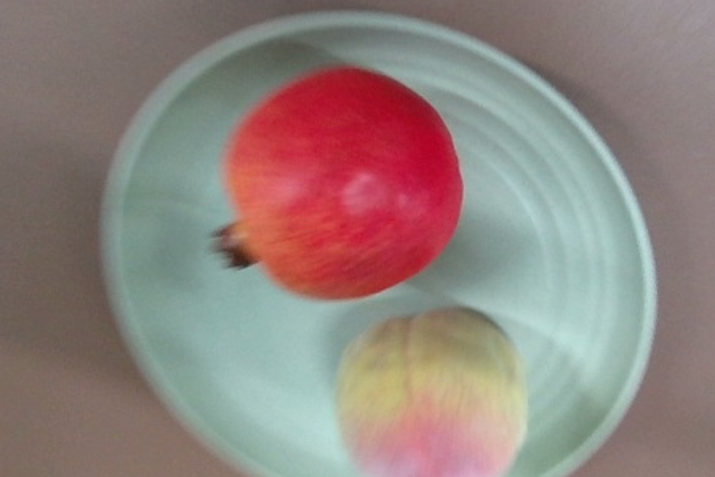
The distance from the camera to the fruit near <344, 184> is 18 cm.
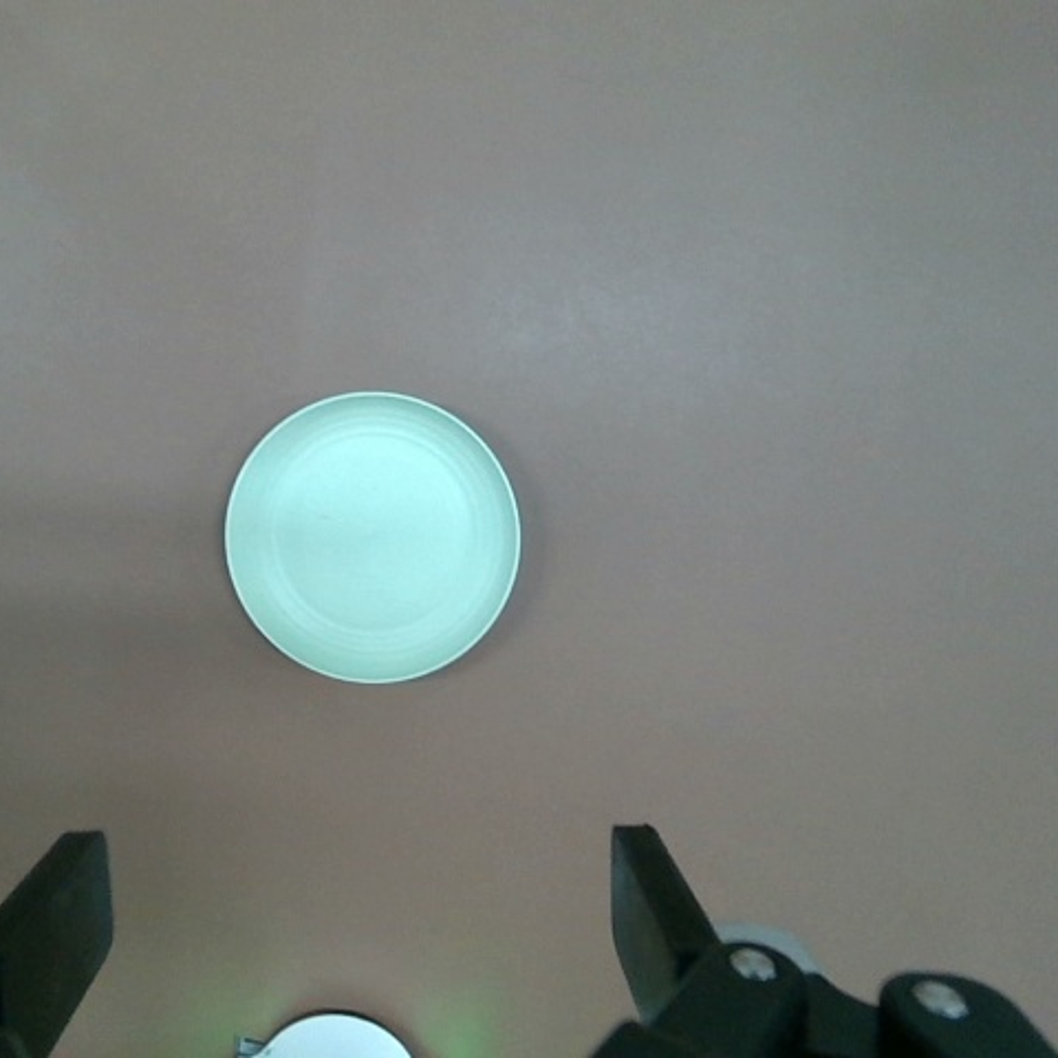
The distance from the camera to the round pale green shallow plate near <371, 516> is 66 cm.
